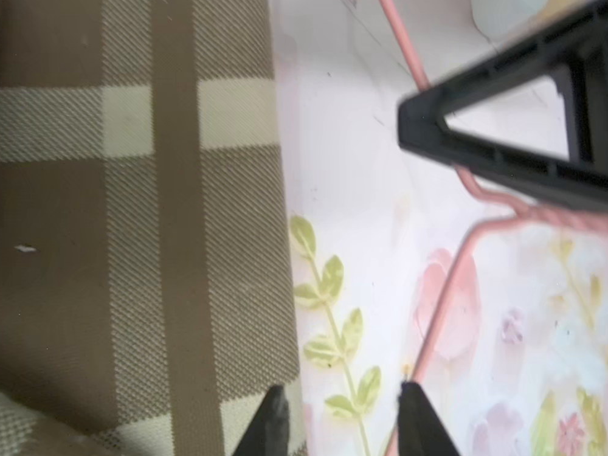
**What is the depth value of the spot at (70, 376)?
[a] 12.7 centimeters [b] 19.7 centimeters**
[b] 19.7 centimeters

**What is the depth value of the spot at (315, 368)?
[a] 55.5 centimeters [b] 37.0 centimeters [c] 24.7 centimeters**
[c] 24.7 centimeters

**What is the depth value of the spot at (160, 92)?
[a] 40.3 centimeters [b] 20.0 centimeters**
[b] 20.0 centimeters

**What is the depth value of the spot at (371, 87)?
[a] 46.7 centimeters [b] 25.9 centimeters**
[b] 25.9 centimeters

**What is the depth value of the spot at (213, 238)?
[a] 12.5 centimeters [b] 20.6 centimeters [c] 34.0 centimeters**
[b] 20.6 centimeters

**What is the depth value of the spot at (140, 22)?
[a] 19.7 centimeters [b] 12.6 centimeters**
[a] 19.7 centimeters

